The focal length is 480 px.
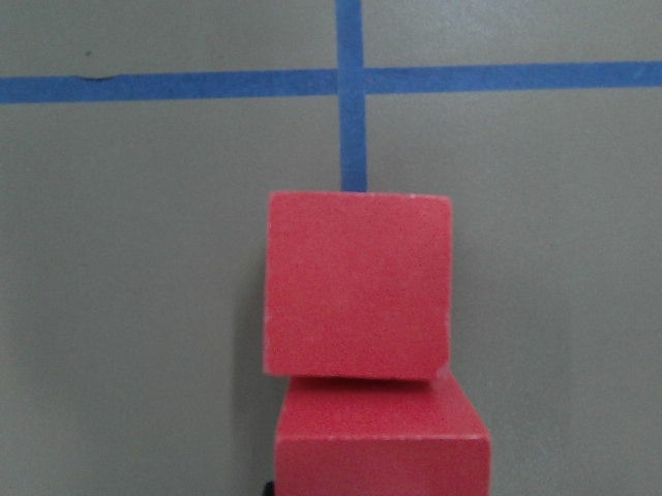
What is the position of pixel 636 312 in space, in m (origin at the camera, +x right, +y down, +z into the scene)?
(0.116, 0.025, 0.180)

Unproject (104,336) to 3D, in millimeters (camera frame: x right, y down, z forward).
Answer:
(-85, 34, 178)

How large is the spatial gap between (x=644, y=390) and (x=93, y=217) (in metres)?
0.218

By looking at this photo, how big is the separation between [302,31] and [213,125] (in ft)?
0.162

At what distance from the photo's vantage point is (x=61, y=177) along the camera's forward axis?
18.0 cm

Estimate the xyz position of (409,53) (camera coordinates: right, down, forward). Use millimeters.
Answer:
(30, -74, 182)

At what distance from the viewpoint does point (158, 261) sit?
0.179 m

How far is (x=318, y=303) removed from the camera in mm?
129

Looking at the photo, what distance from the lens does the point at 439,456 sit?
114mm

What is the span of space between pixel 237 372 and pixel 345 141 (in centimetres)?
9.6

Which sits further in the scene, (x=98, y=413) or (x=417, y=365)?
(x=98, y=413)

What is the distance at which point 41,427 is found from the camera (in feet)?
0.581

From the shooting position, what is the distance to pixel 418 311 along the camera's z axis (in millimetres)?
130

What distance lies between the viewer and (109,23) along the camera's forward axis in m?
0.181

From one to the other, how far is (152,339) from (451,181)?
127mm

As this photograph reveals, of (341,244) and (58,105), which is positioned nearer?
(341,244)

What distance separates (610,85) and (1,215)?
23.7cm

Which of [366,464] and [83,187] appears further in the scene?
[83,187]

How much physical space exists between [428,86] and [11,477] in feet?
0.704

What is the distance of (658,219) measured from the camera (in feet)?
0.594

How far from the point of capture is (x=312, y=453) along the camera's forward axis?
4.53 inches
